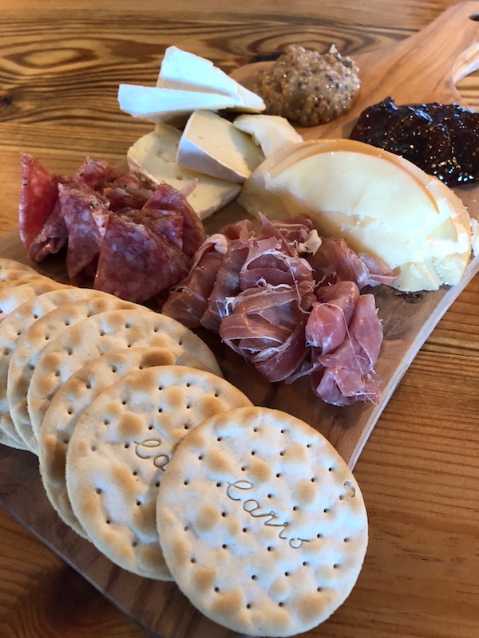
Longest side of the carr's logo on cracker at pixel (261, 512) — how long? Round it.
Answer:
approx. 3 cm
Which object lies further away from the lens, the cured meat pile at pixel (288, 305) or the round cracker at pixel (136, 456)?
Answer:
the cured meat pile
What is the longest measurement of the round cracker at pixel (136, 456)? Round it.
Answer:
approx. 6 cm
